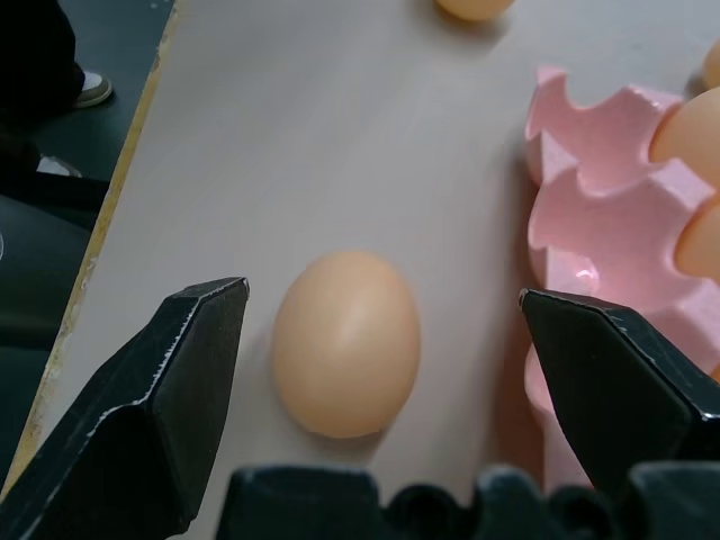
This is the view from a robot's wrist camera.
- From this vantage point, how far off is point 129,195? Round it.
- 6 inches
- Which is the far one, point 573,285 or point 621,190?
- Point 621,190
- Depth to point 199,358, please. Round it.
- 3 inches
- Check: point 371,426 nearer than 2 inches to camera? Write 1 for yes and 0 for no.
- 0
- Quick check: how far is point 199,358 from point 599,149? Round it.
- 6 inches
- What is the depth value of point 599,149? Round it.
- 6 inches
